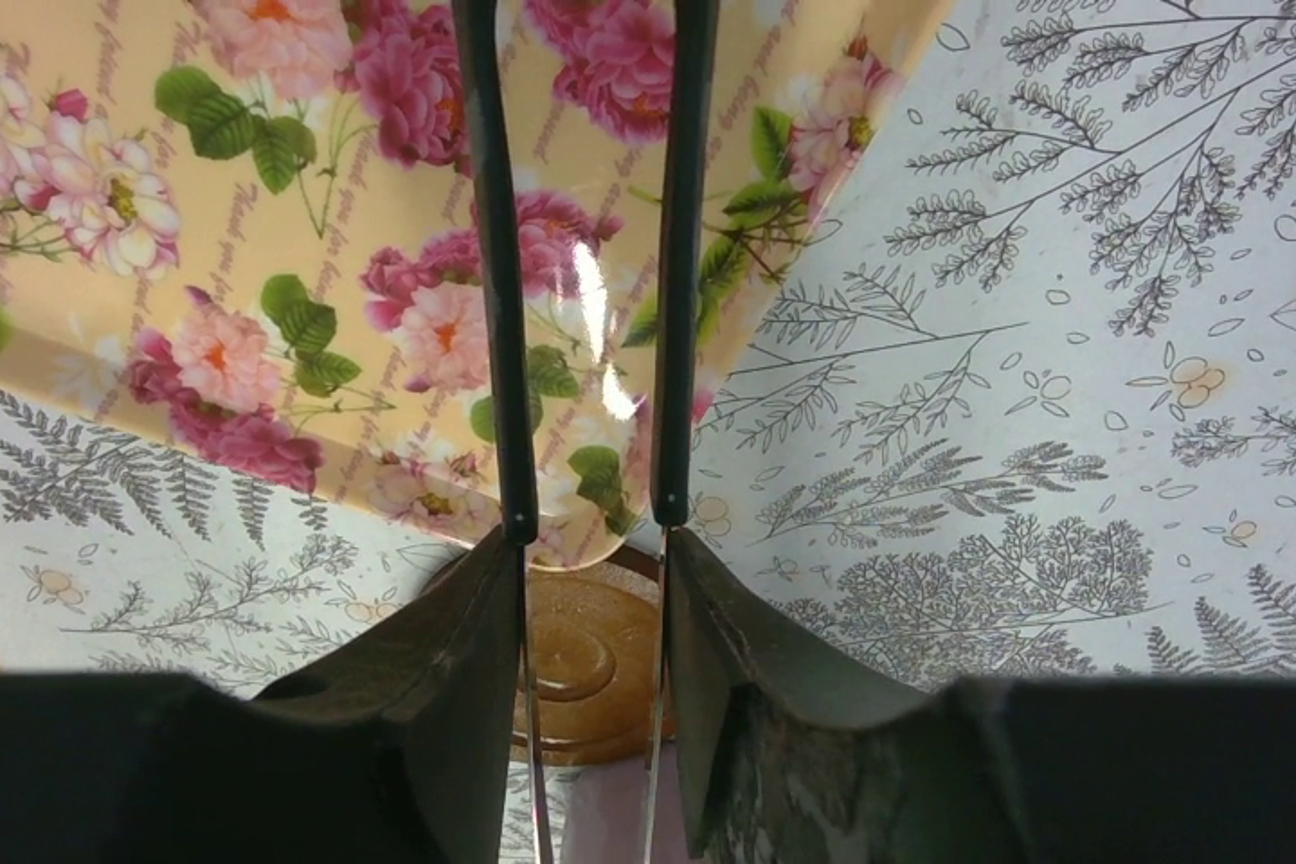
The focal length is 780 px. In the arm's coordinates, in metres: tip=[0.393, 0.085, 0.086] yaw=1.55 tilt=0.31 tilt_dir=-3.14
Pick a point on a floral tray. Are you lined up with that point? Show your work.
Floral tray: pixel (153, 216)
Spot straight below the gripper: (598, 356)
Offset right in the picture ≈ -0.112 m
Offset up in the picture ≈ 0.041 m
Picture right, in the arm's axes = (cos(yaw), sin(yaw)) = (cos(1.55), sin(1.55)) = (0.021, 1.000)
Picture up, in the arm's axes = (-sin(yaw), cos(yaw)) = (-1.000, 0.021)
Move = offset right · picture right + offset up · picture up = -0.112 · (0.021, 1.000) + 0.041 · (-1.000, 0.021) = (-0.043, -0.111) m
New position = tip + move = (0.393, 0.085) + (-0.043, -0.111) = (0.350, -0.026) m
Length of the move = √((-0.043)² + (-0.111)²) = 0.119 m
Lined up (within 0.02 m)? 0.119 ≥ 0.02, so no
